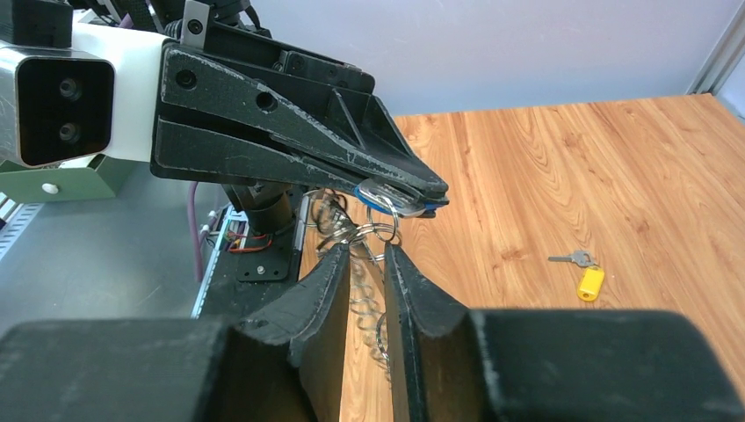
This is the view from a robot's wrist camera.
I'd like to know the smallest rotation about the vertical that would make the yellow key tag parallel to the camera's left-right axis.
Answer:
55°.
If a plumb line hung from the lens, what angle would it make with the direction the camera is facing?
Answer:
41°.
